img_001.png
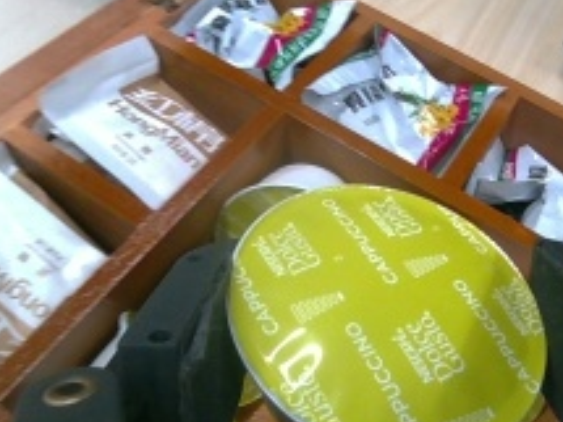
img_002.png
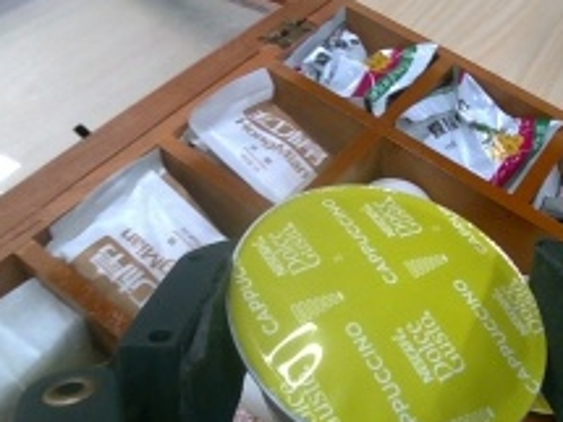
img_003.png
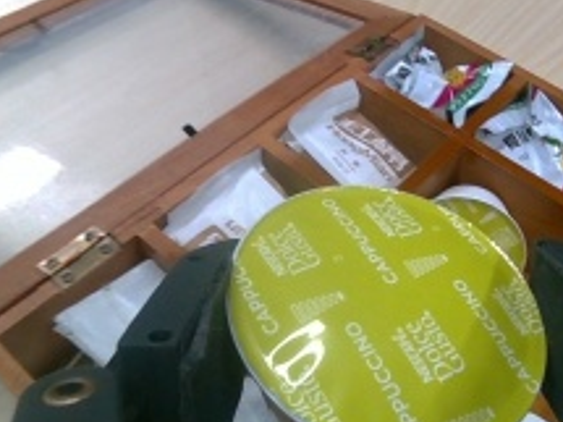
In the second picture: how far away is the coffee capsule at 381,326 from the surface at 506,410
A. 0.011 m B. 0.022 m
B.
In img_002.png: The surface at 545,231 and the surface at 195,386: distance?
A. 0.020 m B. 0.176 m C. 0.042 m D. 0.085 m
B.
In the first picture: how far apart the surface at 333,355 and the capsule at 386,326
0.010 m
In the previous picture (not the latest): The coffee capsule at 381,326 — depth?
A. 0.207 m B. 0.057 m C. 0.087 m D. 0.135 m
C.
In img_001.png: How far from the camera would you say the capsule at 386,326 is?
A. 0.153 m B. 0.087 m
B.
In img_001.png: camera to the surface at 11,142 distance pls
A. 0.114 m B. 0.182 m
B.
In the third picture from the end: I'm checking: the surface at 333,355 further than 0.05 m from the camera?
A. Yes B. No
A.
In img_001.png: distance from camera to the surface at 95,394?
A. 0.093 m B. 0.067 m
B.
